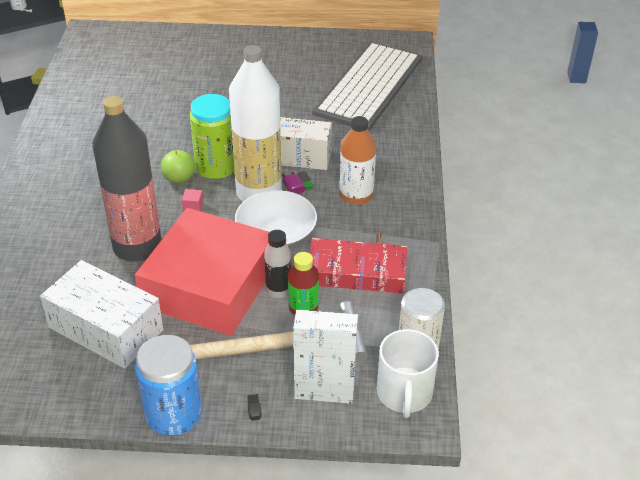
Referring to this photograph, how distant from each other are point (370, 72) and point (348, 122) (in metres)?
0.183

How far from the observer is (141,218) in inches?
63.66

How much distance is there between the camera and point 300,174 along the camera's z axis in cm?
183.5

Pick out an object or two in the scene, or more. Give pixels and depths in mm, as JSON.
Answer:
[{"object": "bowl", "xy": [279, 214], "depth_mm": 1764}]

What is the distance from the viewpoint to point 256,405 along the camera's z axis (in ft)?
4.703

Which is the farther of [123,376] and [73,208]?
[73,208]

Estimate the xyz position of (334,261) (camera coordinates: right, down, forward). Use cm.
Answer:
(2.5, 3.7, 163.1)

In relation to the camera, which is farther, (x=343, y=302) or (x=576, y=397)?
(x=576, y=397)

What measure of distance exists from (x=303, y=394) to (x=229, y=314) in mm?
179

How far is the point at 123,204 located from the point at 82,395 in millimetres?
325

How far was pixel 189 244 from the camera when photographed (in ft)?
5.244

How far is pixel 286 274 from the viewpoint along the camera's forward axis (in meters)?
1.584

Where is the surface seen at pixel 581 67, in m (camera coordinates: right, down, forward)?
(0.892, -0.589, 3.243)

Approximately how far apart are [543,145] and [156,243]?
1.711 metres

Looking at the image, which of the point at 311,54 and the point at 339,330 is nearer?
the point at 339,330

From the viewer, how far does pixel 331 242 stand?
1.666 metres

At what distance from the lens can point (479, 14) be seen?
11.885ft

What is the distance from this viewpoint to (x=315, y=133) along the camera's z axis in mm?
1832
